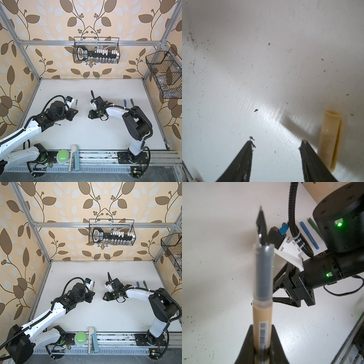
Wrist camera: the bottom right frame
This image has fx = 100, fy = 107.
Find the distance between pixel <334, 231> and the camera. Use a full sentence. Relative to the camera, pixel <334, 231> sits at a depth of 13.7 centimeters.
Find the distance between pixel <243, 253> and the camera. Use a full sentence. Relative to the camera, pixel <243, 253> sits at a depth of 30.6 centimeters.
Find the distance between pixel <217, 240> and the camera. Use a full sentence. Relative to the camera, pixel <217, 240> sits at a depth of 28.6 centimeters.
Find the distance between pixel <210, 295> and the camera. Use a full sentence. Relative to the camera, pixel <210, 295> sits at a depth of 22.9 centimeters.
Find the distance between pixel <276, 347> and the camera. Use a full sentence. Relative to the camera, pixel <276, 347> sits at a depth of 6.7 centimeters.
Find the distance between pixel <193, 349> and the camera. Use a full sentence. Relative to the camera, pixel <193, 349> sits at a depth of 18.5 centimeters.
